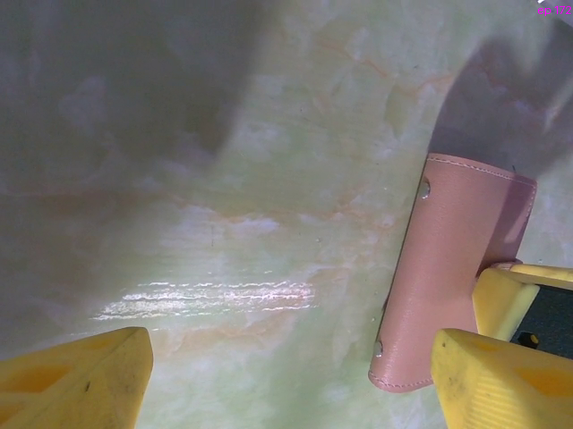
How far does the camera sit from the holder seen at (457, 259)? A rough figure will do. Roughly 15 cm
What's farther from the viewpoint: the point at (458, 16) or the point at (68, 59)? The point at (458, 16)
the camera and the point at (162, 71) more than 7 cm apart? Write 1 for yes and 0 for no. 1
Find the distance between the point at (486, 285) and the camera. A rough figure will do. Roughly 15 cm
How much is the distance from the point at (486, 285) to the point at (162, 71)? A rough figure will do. Roughly 15 cm
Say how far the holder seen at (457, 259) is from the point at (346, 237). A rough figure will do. Roughly 5 cm
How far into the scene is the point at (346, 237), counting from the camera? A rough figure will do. Roughly 15 cm
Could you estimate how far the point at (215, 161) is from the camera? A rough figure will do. Roughly 11 cm
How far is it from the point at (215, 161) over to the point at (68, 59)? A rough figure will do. Roughly 5 cm
